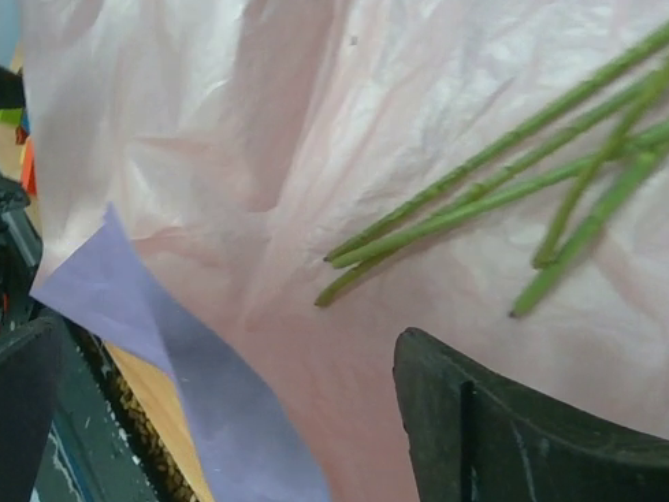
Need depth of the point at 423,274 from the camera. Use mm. 236 mm
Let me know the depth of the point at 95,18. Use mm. 313 mm
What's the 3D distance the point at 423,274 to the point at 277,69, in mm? 122 mm
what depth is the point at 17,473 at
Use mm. 112 mm
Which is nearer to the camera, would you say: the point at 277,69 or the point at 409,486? The point at 409,486
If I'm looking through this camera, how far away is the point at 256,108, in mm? 286 mm
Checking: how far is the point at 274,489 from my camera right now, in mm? 235 mm
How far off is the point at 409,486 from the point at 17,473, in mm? 151 mm
